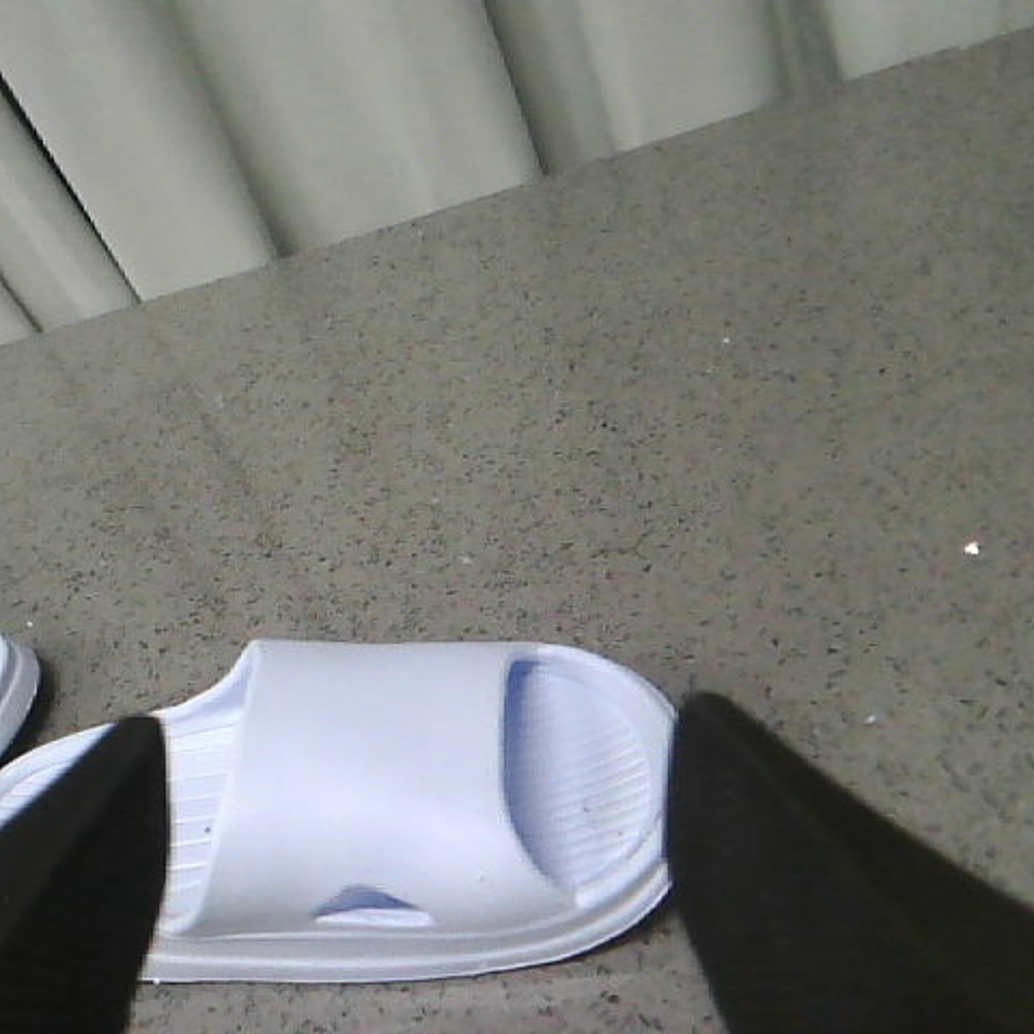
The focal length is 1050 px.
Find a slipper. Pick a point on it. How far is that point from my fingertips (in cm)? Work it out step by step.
Where the fingertips would meet: at (425, 780), depth ≈ 11.7 cm
Slipper: at (427, 808), depth ≈ 27.9 cm
Forward = object depth - fingertip depth = 27.9 - 11.7 = 16.2 cm
Right of the fingertips ≈ 0.2 cm
Down from the fingertips ≈ 5.1 cm
Total distance = √(forward² + right² + down²) = √(16.2² + 0.2² + 5.1²) = 17.0 cm
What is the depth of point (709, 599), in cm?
35.6
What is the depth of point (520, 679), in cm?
32.9
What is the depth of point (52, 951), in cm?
8.1
